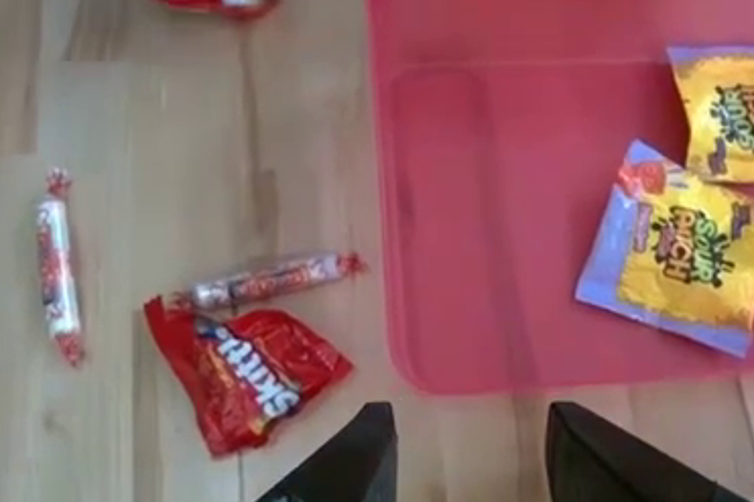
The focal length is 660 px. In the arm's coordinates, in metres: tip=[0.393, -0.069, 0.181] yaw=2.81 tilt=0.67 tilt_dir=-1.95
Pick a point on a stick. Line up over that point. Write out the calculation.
Stick: pixel (263, 279)
Where the gripper would land: (432, 497)
Error right in the picture ≈ -0.077 m
Error up in the picture ≈ 0.092 m
Picture right, in the arm's axes = (cos(yaw), sin(yaw)) = (cos(2.81), sin(2.81)) = (-0.946, 0.326)
Picture up, in the arm's axes = (-sin(yaw), cos(yaw)) = (-0.326, -0.946)
Move = error right × picture right + error up × picture up = -0.077 × (-0.946, 0.326) + 0.092 × (-0.326, -0.946) = (0.043, -0.112) m
Goal = tip + move = (0.393, -0.069) + (0.043, -0.112) = (0.436, -0.181) m
Length of the move = √(0.043² + (-0.112)²) = 0.120 m
Lined up before moving (within 0.02 m)? 0.120 ≥ 0.02, so no
